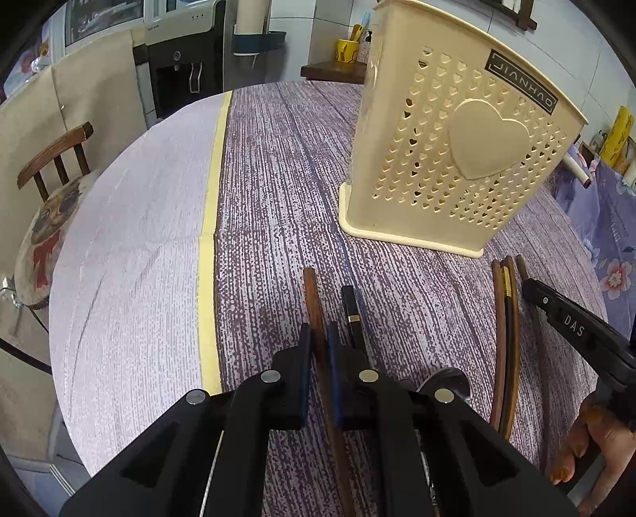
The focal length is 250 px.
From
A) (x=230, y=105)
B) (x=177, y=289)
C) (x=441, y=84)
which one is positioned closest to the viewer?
(x=441, y=84)

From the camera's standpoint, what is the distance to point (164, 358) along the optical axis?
10.8 centimetres

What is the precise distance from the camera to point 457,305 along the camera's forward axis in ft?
0.494

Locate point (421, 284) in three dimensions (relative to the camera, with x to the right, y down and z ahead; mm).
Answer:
(71, 12, 158)

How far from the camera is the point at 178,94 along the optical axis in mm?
554

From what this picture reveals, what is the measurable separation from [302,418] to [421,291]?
0.400 ft

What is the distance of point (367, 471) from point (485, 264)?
18.4cm

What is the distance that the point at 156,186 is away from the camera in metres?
0.181

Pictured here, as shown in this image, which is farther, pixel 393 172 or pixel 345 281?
pixel 345 281

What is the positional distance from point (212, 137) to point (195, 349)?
0.764ft

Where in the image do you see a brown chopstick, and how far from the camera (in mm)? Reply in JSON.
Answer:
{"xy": [314, 302], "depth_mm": 139}

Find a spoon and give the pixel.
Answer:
[445, 384]

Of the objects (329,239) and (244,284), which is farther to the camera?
(329,239)

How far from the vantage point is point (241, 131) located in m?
0.245

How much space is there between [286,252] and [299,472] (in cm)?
13.1

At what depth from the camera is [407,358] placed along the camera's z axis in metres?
0.128

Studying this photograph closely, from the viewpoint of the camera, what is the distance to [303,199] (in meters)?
0.189

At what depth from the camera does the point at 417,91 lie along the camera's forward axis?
83 millimetres

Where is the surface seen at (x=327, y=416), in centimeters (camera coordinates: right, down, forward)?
(0.4, 7.5, 10.6)
